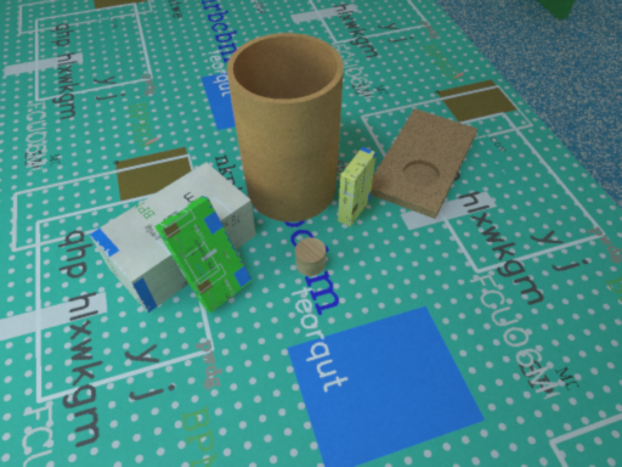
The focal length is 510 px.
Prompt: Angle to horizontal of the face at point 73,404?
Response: 0 degrees

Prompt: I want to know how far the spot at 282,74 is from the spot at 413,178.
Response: 17.1 centimeters

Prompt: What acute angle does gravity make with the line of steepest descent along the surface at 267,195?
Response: 1 degree

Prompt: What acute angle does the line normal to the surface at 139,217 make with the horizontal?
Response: 90 degrees

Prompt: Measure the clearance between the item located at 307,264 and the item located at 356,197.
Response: 4.3 centimeters

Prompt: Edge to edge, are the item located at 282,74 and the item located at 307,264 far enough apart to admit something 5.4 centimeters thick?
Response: No

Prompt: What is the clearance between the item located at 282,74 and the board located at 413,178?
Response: 3.1 centimeters

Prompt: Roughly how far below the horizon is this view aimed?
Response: 53 degrees

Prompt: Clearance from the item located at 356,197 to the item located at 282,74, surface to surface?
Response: 1.6 centimeters

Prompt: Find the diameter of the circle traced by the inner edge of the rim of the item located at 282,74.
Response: 8.4 centimeters

